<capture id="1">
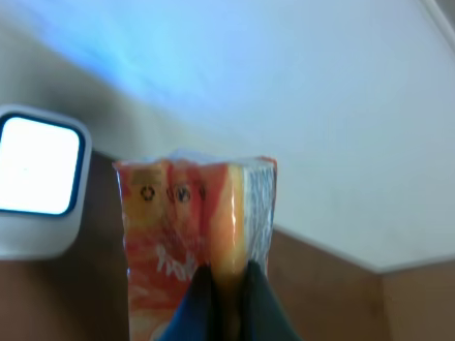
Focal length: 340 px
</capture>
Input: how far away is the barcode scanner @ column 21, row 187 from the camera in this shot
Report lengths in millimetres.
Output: 277 millimeters.
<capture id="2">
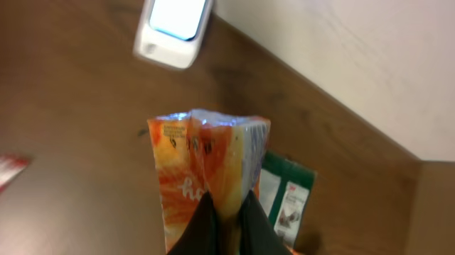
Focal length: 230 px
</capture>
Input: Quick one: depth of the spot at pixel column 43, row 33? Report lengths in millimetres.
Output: 332 millimeters.
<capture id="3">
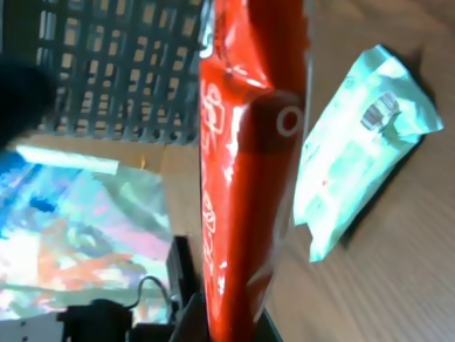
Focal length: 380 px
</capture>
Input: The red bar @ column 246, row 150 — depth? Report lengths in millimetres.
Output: 52 millimeters.
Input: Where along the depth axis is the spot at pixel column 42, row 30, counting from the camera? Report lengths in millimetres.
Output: 372 millimeters.
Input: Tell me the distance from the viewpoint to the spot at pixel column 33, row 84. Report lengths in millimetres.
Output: 151 millimeters.
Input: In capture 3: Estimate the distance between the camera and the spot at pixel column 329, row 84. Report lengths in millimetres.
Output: 315 millimeters.
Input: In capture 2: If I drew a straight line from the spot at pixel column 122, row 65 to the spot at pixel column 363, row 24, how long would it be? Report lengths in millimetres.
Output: 381 millimeters.
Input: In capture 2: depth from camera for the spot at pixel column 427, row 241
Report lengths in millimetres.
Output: 595 millimeters.
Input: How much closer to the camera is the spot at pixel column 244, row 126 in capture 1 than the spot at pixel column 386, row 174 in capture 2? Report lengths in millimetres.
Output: 253 millimeters.
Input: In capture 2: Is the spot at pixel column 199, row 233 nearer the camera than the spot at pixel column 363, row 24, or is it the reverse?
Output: The spot at pixel column 199, row 233.
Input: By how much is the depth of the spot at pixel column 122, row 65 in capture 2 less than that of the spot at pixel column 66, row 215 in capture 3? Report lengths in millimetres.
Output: 634 millimeters.
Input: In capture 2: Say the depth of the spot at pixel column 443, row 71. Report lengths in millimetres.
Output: 367 millimeters.
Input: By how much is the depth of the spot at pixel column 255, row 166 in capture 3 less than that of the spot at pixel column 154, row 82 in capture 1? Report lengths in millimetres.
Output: 267 millimeters.
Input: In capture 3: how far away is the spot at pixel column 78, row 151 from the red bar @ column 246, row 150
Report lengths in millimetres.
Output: 968 millimeters.
